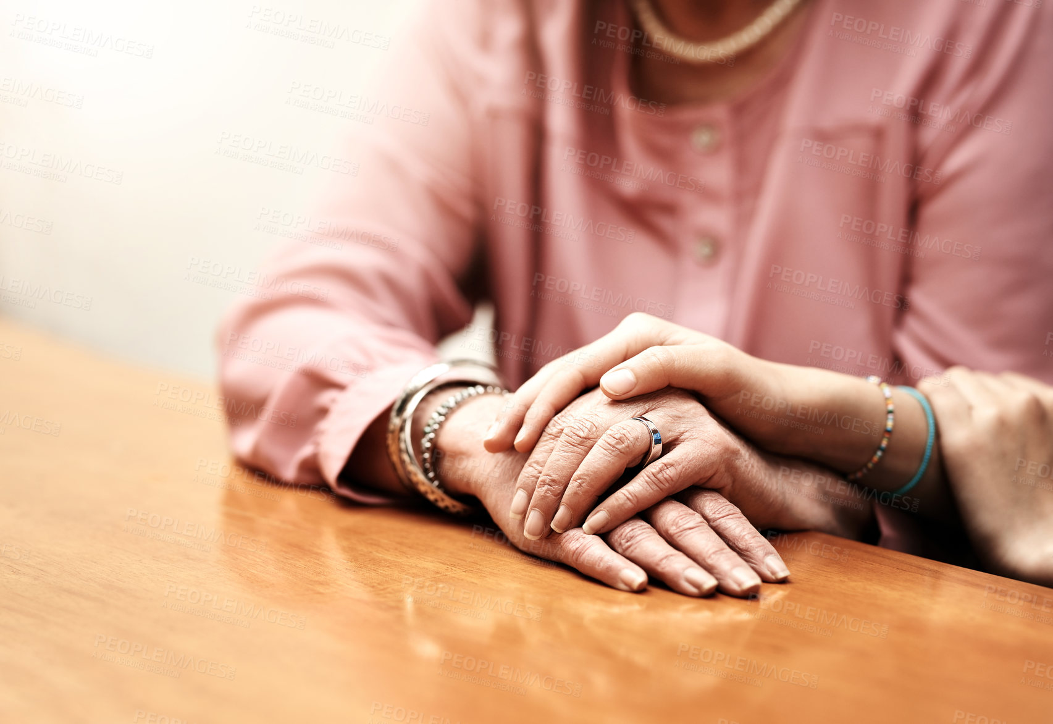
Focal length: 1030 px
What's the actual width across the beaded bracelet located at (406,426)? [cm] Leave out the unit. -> 6.7
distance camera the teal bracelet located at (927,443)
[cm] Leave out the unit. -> 51.4
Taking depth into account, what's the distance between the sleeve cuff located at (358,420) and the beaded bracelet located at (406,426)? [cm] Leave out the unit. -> 3.4
